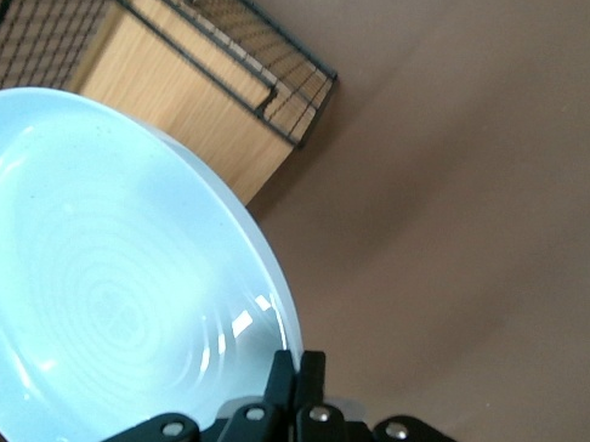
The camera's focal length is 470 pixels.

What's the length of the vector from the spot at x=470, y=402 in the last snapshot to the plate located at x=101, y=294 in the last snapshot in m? Approx. 0.573 m.
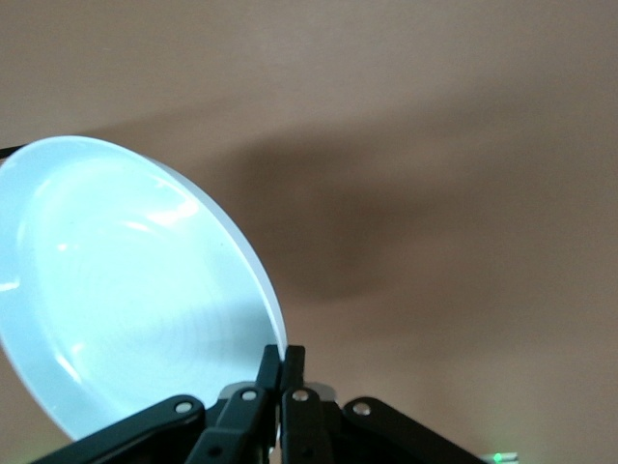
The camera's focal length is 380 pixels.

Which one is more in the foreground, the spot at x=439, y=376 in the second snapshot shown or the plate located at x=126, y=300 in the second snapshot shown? The plate located at x=126, y=300 in the second snapshot shown.
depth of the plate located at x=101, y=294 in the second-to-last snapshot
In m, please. Approx. 0.211 m.
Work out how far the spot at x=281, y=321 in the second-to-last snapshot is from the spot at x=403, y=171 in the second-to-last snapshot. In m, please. Approx. 0.374 m.
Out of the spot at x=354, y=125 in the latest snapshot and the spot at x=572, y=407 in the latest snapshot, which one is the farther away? The spot at x=572, y=407 in the latest snapshot.
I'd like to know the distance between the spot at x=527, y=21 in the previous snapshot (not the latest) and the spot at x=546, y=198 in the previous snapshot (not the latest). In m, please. Approx. 0.186 m.
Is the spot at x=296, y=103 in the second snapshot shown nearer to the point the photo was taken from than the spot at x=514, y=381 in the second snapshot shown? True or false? True.
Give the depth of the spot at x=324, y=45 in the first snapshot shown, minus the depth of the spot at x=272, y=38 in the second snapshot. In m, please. 0.108 m.
